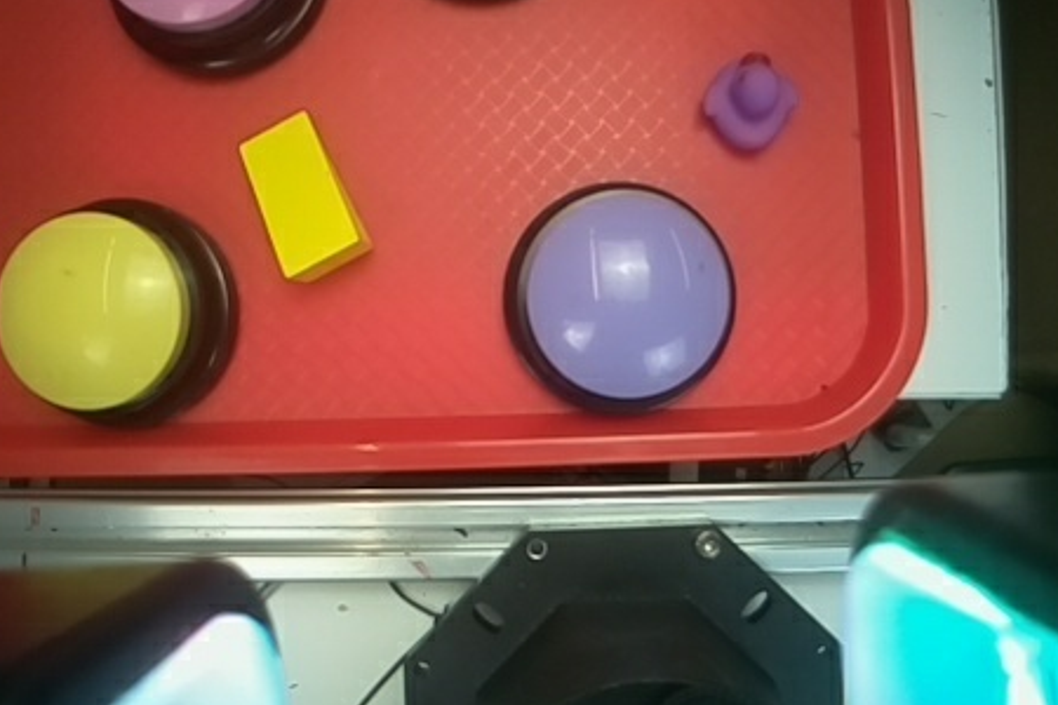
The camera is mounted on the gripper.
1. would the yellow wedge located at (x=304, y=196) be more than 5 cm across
no
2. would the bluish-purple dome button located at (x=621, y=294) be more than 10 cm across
no
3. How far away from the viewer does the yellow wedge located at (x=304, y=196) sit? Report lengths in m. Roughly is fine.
0.28 m
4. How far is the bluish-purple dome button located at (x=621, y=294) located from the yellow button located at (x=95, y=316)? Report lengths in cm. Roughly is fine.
18 cm
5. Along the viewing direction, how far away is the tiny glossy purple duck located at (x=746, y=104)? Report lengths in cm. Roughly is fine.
28 cm
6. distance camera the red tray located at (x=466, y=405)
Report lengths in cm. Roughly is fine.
30 cm
